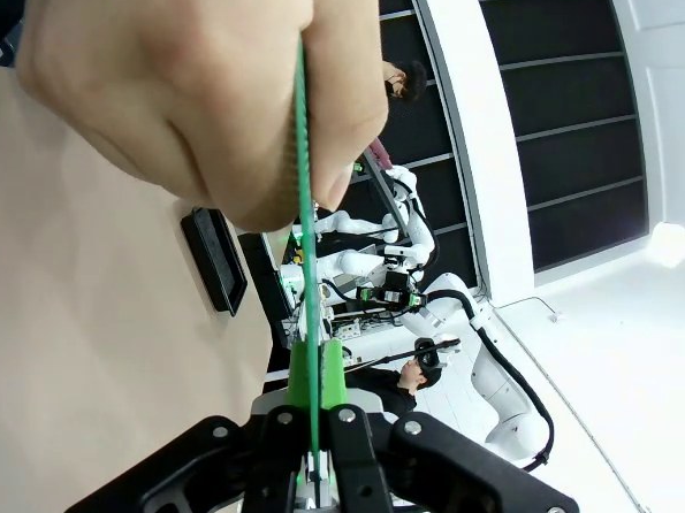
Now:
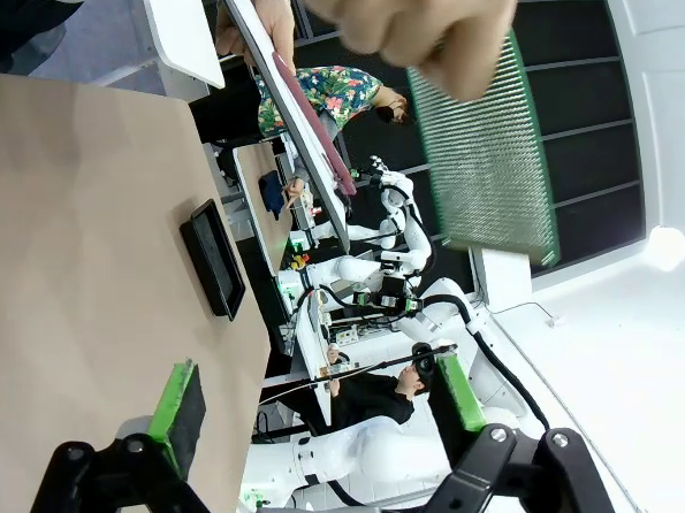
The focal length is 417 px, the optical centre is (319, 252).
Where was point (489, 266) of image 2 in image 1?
[492, 260]
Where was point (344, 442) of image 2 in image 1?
hidden
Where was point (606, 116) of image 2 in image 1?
[608, 112]
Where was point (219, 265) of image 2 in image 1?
[220, 259]
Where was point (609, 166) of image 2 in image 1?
[612, 161]
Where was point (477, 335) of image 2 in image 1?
[480, 330]
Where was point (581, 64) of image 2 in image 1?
[585, 60]
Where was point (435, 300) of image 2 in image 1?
[439, 296]
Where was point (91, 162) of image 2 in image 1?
[90, 156]
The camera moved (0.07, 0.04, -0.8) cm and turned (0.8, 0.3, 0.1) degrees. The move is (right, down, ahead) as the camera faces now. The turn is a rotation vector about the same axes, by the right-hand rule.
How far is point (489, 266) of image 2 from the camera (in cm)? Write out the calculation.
In image 1: (492, 260)
Lens distortion: too large to triangulate
Depth ≈ 456.2 cm
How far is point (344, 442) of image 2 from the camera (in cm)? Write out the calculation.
In image 1: hidden, so can't triangulate
Depth ≈ 84.5 cm
